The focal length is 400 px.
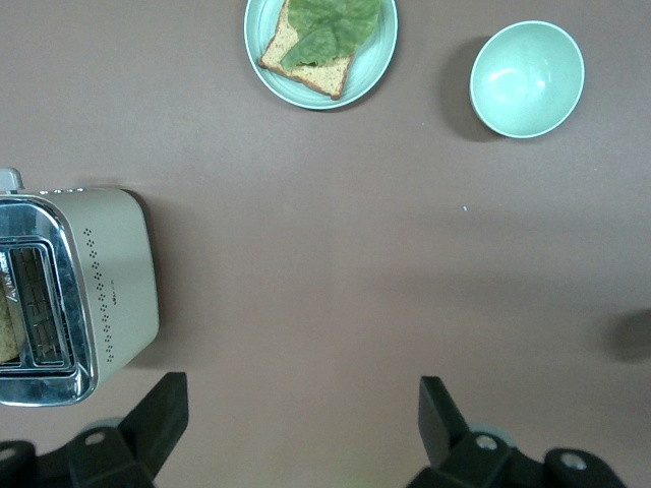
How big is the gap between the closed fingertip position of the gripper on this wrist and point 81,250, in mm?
391

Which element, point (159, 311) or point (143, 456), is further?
point (159, 311)

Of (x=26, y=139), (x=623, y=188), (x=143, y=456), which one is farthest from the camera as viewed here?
(x=26, y=139)

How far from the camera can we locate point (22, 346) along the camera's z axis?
0.455m

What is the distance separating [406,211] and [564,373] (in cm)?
35.4

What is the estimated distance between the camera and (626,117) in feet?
1.728

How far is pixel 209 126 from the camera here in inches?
22.23

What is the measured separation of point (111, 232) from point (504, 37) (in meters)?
0.549

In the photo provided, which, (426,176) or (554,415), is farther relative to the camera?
(554,415)

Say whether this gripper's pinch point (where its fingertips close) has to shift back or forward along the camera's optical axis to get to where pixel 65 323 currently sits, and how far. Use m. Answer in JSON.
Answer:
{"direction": "forward", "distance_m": 0.280}

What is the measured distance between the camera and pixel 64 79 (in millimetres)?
564

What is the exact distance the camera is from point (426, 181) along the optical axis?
1.839 ft

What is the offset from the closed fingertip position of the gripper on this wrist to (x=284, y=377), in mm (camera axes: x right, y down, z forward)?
(-62, 147, 473)

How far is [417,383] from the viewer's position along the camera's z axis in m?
0.624

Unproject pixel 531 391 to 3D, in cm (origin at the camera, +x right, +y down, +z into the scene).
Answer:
(31.9, 22.6, 61.5)

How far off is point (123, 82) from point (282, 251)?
13.06 inches

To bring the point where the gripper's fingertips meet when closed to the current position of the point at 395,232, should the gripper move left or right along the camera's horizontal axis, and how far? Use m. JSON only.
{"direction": "right", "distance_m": 0.108}

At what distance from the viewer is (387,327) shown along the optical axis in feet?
1.997

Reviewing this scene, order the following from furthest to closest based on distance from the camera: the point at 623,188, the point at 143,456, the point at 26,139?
the point at 26,139
the point at 623,188
the point at 143,456

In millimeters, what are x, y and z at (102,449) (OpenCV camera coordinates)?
(-59, 53, 102)

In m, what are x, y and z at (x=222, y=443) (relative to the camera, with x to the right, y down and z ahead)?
(-0.182, 0.335, 0.670)

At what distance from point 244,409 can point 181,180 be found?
38.4 centimetres

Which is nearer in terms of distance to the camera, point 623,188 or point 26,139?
point 623,188

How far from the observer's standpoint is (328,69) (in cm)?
51.8

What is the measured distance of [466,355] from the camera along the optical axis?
60.9 centimetres

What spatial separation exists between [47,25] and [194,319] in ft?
1.542

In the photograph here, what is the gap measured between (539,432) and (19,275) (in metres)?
0.760
